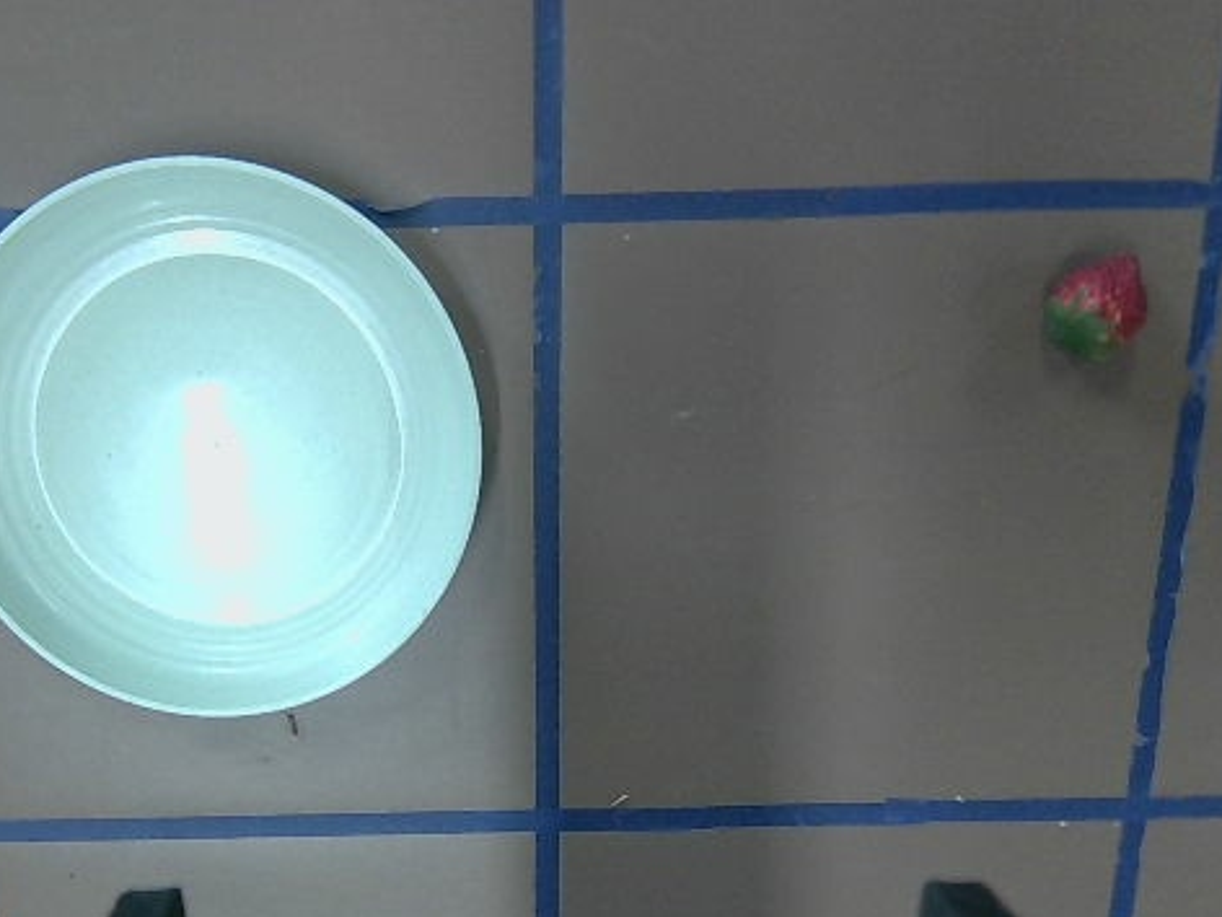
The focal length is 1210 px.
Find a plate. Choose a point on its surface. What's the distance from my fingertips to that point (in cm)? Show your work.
Where the fingertips would meet: pixel (550, 909), depth ≈ 15.9 cm
Plate: pixel (203, 436), depth ≈ 44.4 cm
Ahead = object depth − fingertip depth = 44.4 − 15.9 = 28.5 cm
Right of the fingertips ≈ -10.7 cm
Down from the fingertips ≈ -10.4 cm
Straight-line distance = √(ahead² + right² + down²) = √(28.5² + (-10.7)² + (-10.4)²) = 32.2 cm
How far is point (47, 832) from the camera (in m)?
0.495
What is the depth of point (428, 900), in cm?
50.2
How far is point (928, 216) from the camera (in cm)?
42.9
